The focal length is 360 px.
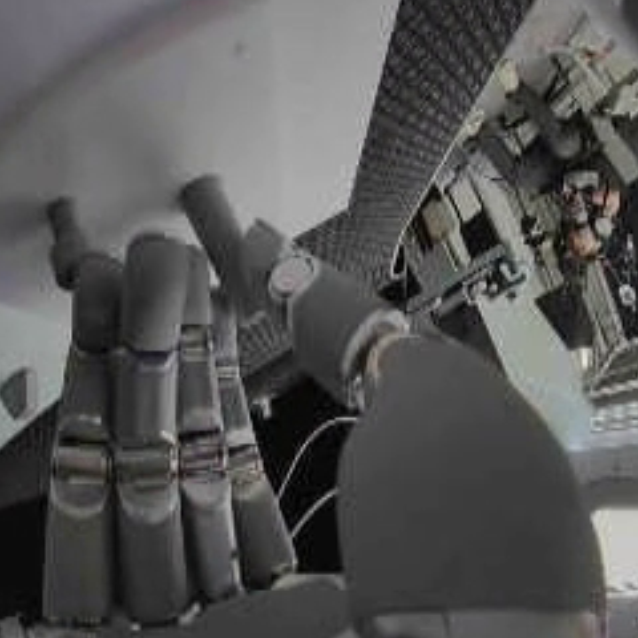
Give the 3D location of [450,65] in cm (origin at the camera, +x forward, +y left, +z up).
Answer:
(16.1, -6.7, 10.5)

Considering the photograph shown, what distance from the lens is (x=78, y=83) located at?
6.5 cm

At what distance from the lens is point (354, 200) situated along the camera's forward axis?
0.817 ft

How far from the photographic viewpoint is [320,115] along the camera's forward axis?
0.457 feet

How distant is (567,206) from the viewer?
231.8cm

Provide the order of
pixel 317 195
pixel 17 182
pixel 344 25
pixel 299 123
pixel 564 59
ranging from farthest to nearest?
1. pixel 564 59
2. pixel 317 195
3. pixel 299 123
4. pixel 344 25
5. pixel 17 182

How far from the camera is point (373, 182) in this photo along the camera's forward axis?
0.239 metres

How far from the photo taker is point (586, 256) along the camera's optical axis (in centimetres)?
227.3

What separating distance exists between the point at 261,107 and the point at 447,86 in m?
0.120

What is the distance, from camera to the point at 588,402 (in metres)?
3.138

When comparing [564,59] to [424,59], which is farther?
[564,59]

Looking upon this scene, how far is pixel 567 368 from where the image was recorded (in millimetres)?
3193

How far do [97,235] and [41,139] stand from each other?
0.141 ft

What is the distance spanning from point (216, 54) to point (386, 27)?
6.6 cm

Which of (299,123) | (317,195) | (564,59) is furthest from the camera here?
(564,59)

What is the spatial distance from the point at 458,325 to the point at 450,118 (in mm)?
1251

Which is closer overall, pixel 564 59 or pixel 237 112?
pixel 237 112

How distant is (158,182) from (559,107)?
2.848 metres

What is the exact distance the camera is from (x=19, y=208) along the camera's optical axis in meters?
0.076

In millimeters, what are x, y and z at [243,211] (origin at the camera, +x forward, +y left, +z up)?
(164, 35, 41)

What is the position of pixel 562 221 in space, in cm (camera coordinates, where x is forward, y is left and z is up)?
(234.4, -183.9, 63.4)

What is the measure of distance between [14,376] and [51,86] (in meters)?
0.127

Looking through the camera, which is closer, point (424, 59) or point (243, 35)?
point (243, 35)
